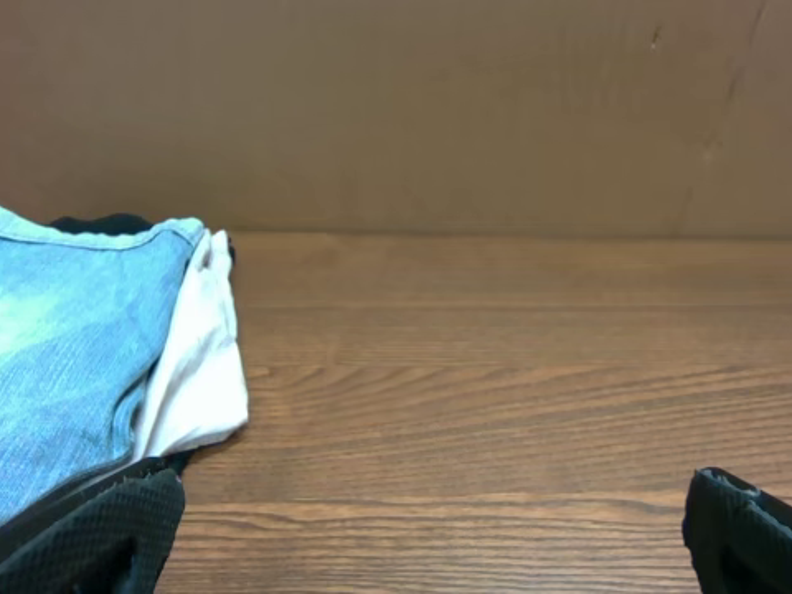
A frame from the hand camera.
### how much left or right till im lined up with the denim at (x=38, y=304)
29.1 cm left

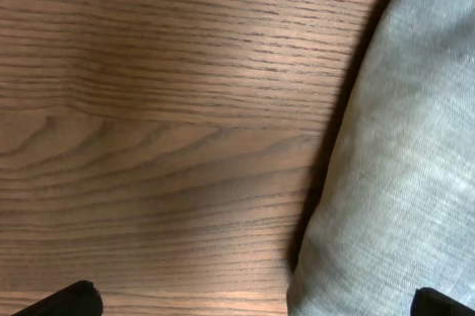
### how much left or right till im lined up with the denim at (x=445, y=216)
11.2 cm right

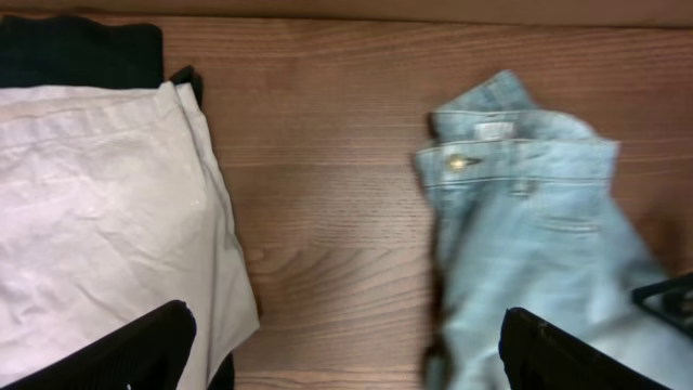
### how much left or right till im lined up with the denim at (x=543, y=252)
19.7 cm right

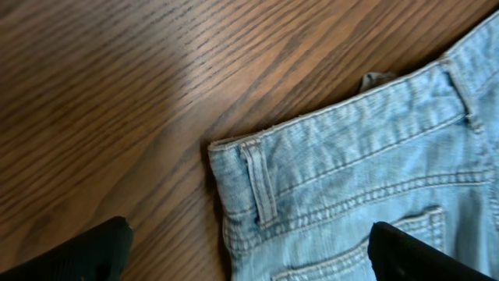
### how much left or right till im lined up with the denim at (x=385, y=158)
9.3 cm right

